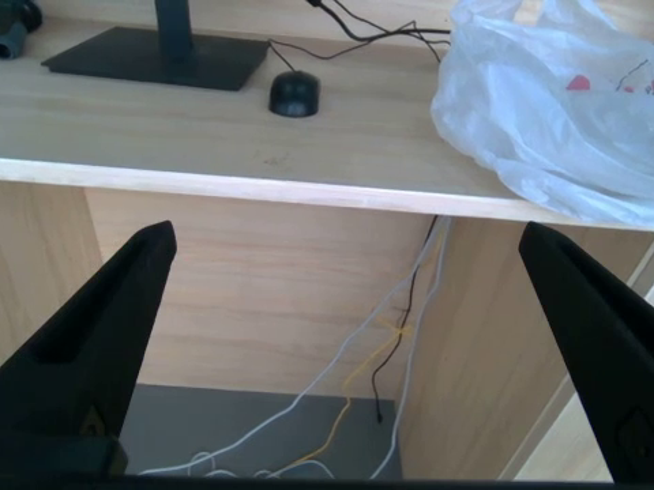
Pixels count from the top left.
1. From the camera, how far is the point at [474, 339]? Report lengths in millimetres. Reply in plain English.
Relative to the camera, the point at [474, 339] sits at a depth of 729 millimetres.
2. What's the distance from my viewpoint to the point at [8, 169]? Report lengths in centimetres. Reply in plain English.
The depth of the point at [8, 169] is 35.4 centimetres.
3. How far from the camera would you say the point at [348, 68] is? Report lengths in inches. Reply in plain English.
The depth of the point at [348, 68] is 22.9 inches.
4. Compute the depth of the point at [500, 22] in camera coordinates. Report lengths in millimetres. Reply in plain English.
The distance from the camera to the point at [500, 22] is 486 millimetres.
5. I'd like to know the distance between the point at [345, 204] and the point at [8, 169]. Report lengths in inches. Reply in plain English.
The point at [345, 204] and the point at [8, 169] sit about 10.7 inches from each other.
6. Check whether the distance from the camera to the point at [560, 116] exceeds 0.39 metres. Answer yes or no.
No
